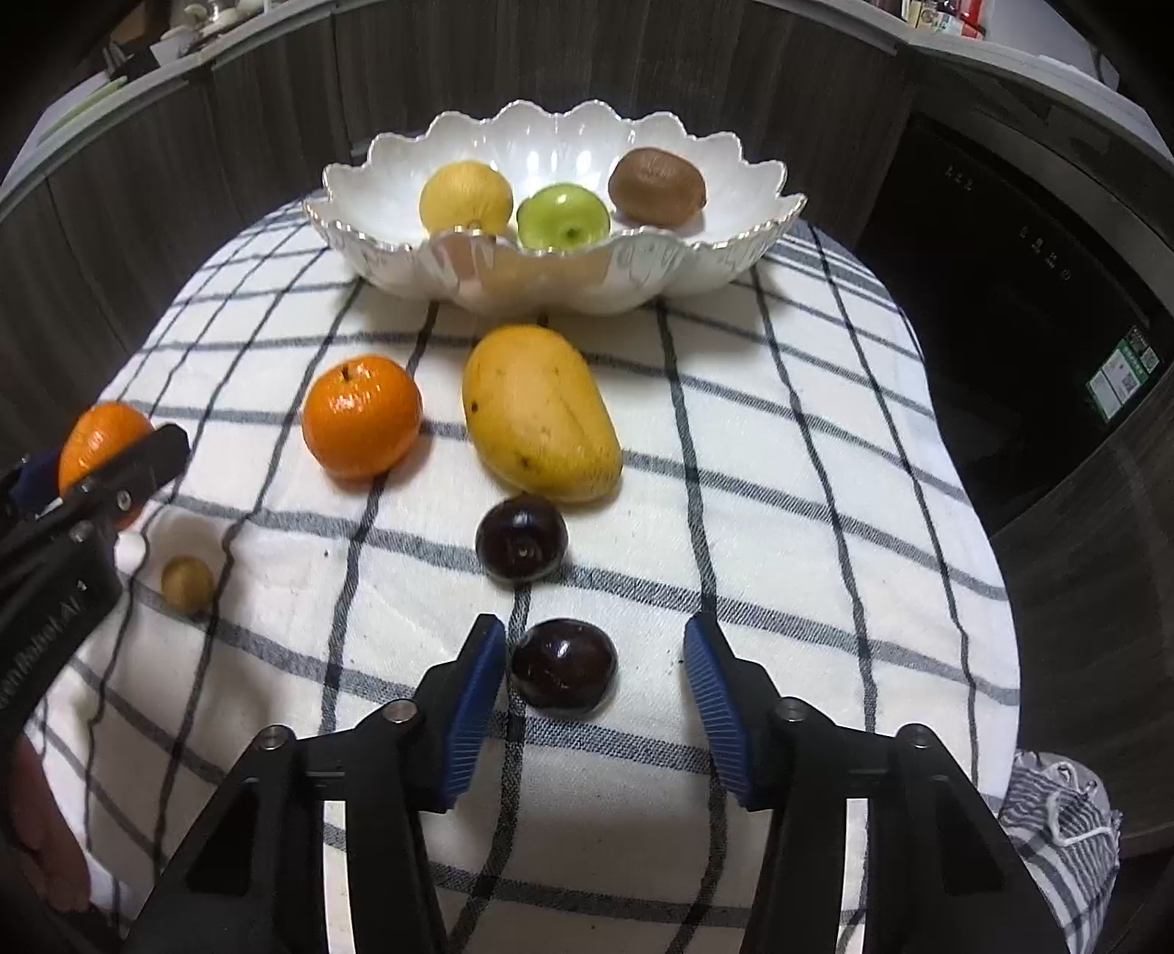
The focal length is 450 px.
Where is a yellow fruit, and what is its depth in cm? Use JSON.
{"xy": [536, 415], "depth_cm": 13.9}
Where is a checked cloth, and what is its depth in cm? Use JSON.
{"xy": [792, 494], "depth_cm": 16.6}
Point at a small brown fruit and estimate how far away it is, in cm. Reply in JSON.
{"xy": [654, 187], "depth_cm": 22.0}
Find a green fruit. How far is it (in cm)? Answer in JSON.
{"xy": [564, 216], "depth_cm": 19.0}
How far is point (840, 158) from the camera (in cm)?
50.4
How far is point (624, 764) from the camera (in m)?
0.114
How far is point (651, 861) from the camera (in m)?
0.099
